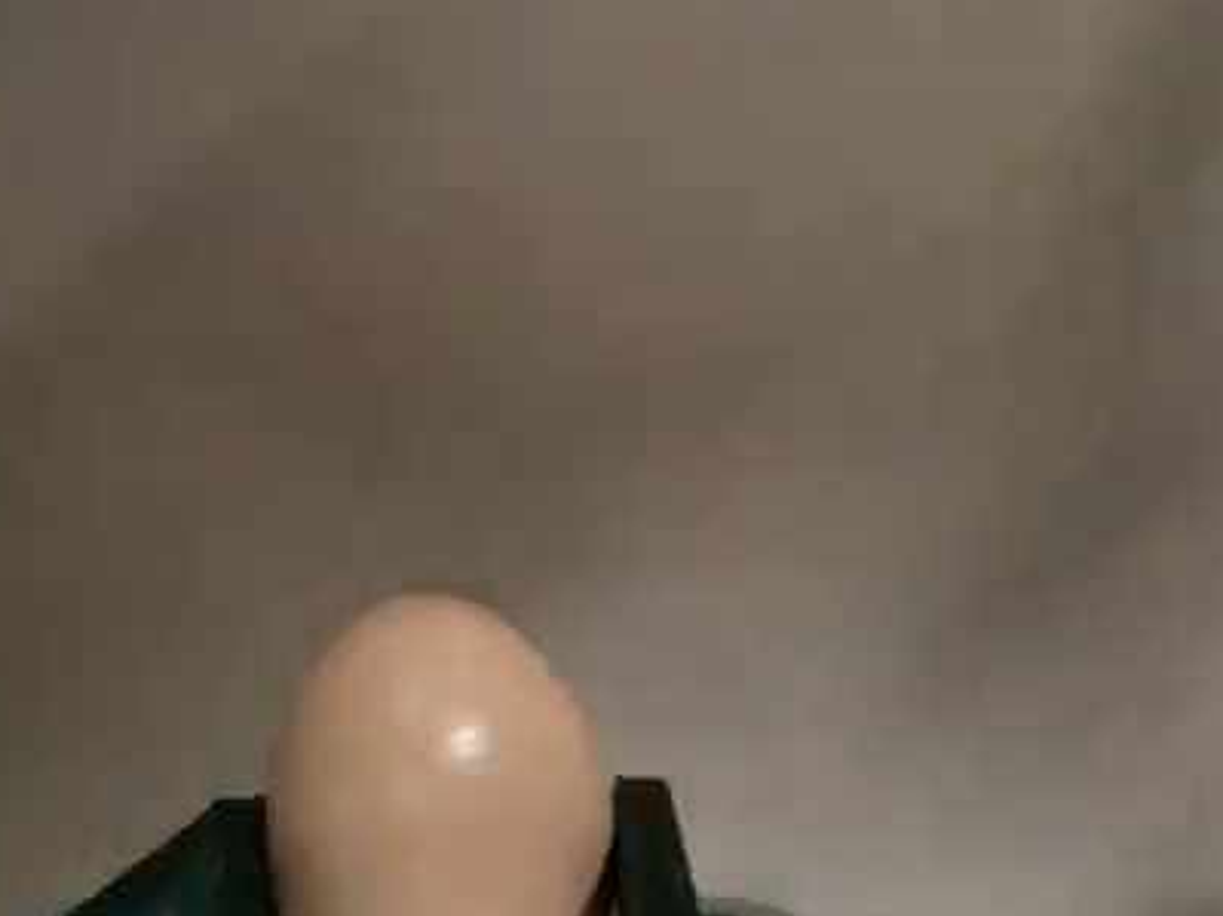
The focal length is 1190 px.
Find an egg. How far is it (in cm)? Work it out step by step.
Position in the image: (442, 822)
Endpoints: (272, 834), (608, 810)
Span in pixels = √((608 - 272)² + (834 - 810)²) = 337 px
Real span ≈ 4.0 cm
Depth = focal length · real span / span in pixels = 1190 · 4.0 / 337 = 14.1 cm
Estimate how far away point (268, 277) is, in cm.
25.4
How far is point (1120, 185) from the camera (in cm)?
31.3
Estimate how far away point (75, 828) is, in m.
0.27
